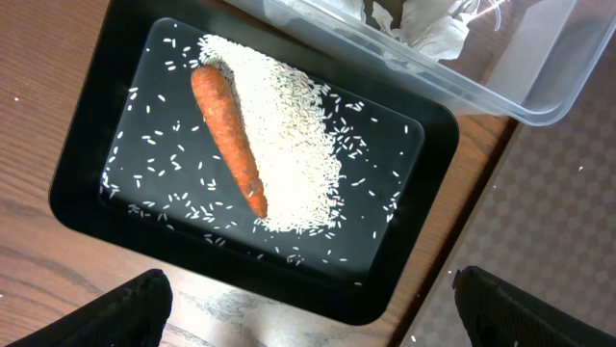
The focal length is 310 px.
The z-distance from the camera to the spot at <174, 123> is 10.3 in.
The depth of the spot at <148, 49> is 10.0 in.
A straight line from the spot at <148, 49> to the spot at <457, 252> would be 12.8 in long.
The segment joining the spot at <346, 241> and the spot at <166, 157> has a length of 6.8 in.
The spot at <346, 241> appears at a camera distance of 11.2 in.
